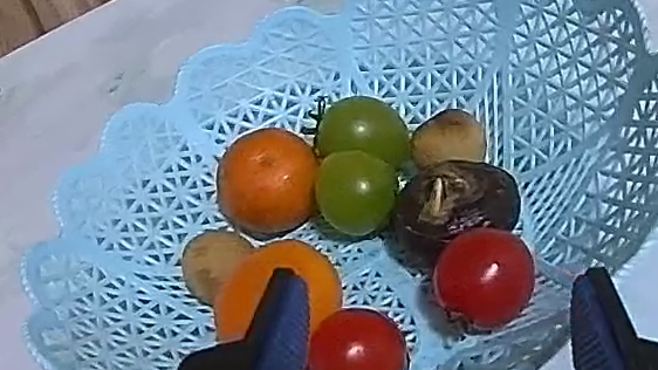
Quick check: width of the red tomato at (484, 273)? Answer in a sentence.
Side to side, the width of the red tomato at (484, 273) is about 2.7 cm.

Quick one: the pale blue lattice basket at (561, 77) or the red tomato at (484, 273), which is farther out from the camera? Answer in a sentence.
Comparing the red tomato at (484, 273) with the pale blue lattice basket at (561, 77), the object at greater depth is the pale blue lattice basket.

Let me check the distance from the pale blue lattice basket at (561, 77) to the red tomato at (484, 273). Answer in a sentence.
distance from the pale blue lattice basket at (561, 77) to the red tomato at (484, 273) is roughly 9.1 cm

